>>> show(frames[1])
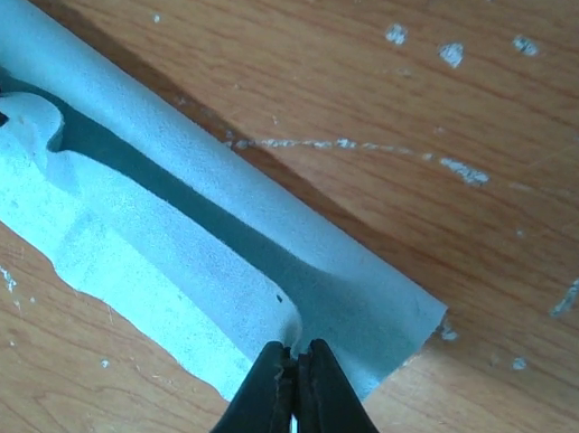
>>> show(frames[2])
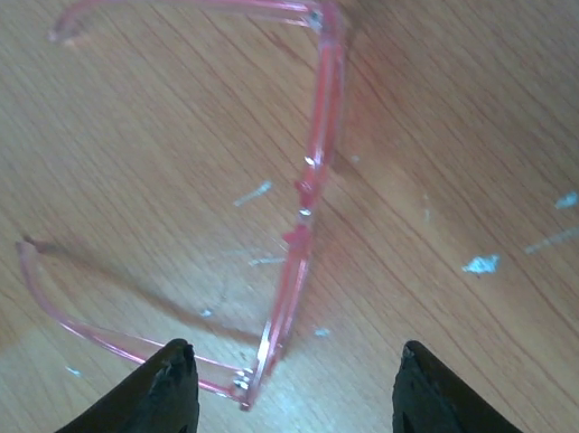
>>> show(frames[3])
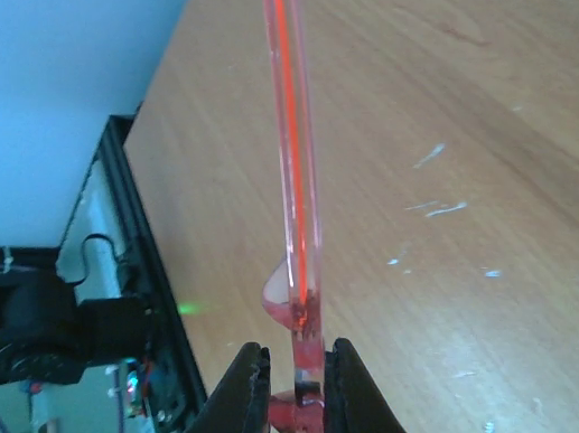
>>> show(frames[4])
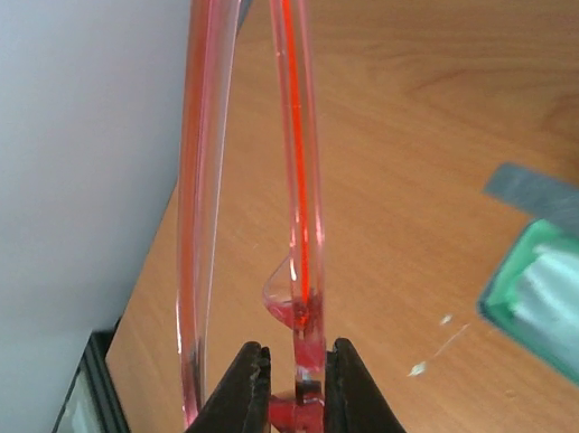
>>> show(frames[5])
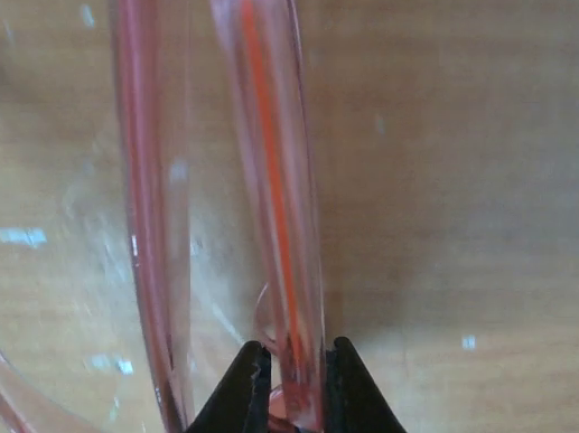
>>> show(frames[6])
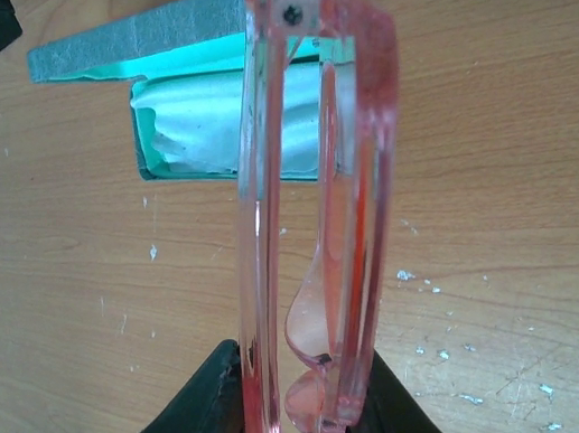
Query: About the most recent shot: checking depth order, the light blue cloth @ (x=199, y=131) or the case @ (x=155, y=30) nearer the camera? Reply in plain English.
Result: the case
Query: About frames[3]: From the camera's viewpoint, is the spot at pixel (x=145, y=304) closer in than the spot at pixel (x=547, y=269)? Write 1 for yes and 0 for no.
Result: 0
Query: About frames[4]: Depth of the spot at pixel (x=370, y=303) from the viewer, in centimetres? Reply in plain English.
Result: Its depth is about 32.5 cm.
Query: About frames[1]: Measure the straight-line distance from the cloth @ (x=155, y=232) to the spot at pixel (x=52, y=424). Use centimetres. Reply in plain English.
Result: roughly 9.6 cm
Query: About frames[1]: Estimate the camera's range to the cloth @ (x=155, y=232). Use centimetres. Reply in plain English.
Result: Somewhere near 11.4 cm.
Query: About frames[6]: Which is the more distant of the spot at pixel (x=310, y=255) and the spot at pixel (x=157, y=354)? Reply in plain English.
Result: The spot at pixel (x=157, y=354), it's more distant.
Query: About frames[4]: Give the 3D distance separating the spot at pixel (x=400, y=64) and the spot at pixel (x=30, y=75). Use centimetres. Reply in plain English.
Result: Approximately 43.6 cm.
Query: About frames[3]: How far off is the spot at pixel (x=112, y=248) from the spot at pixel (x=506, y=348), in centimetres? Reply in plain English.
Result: Approximately 47.4 cm.
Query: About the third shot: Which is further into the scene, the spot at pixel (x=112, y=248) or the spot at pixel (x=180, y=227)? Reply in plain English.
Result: That's the spot at pixel (x=112, y=248).
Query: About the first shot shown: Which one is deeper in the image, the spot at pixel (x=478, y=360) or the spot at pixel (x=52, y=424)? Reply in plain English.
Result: The spot at pixel (x=52, y=424), by depth.
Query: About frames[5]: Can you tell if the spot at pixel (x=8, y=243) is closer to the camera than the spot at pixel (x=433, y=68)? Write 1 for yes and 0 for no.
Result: 0
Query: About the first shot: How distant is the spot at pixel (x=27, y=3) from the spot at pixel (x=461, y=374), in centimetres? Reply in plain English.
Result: Roughly 14.5 cm in a straight line.
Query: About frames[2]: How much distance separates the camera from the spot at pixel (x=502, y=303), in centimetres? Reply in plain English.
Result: About 16.9 cm from the camera.
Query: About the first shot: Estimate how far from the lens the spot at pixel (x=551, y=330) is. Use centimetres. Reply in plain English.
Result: I'd say 9.8 cm.
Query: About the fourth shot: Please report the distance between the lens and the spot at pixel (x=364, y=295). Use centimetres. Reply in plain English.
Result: About 33.0 cm from the camera.
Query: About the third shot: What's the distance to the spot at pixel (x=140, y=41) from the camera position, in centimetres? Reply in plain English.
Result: Looks like 52.8 cm.
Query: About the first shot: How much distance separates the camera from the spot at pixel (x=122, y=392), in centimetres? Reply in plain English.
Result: Around 14.1 cm.
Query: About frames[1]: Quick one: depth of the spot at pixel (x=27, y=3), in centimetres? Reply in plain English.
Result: The depth is 11.2 cm.
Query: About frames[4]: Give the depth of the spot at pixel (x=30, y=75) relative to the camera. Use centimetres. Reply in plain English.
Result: About 51.7 cm.
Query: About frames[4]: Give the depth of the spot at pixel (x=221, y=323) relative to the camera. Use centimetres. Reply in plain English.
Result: 45.9 cm or so.
